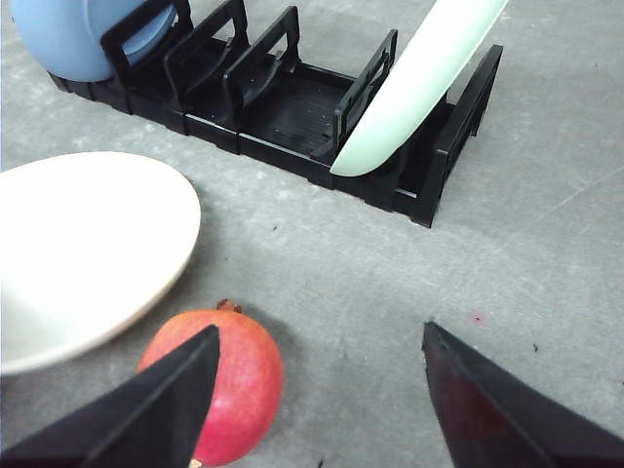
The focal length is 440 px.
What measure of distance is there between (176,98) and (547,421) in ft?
1.202

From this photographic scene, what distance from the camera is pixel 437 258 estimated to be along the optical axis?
0.314 metres

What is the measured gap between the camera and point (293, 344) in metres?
0.286

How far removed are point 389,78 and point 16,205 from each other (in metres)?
0.324

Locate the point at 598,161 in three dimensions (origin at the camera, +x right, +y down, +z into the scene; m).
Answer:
(0.221, -0.057, 0.353)

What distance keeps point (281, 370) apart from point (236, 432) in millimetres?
41

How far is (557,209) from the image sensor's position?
33.1cm

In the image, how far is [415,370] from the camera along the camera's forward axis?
10.73 inches

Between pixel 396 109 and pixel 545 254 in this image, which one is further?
pixel 545 254

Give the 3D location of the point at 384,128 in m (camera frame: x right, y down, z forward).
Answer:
(0.034, -0.056, 0.234)

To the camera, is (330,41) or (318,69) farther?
(330,41)

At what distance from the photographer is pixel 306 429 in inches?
10.17

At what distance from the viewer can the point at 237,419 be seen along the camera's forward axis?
209 mm

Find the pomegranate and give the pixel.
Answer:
(219,385)

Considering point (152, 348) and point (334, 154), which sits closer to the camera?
point (152, 348)

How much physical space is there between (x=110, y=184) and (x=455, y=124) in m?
0.275

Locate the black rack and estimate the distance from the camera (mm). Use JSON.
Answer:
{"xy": [293, 108], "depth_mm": 402}

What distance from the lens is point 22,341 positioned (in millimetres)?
298

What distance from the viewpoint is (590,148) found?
0.361m
